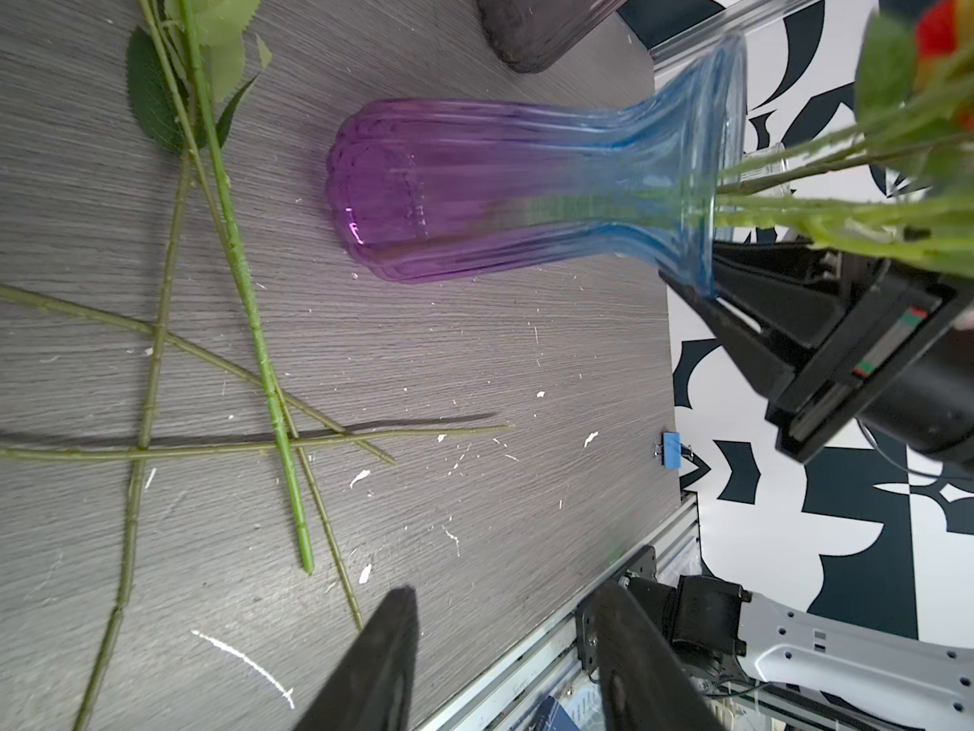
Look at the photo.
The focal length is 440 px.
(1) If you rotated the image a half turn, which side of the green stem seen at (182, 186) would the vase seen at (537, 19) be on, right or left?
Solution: left
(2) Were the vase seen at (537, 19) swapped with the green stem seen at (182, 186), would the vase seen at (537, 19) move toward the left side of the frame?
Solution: yes
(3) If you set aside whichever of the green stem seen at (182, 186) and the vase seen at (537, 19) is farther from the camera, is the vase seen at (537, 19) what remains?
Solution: no
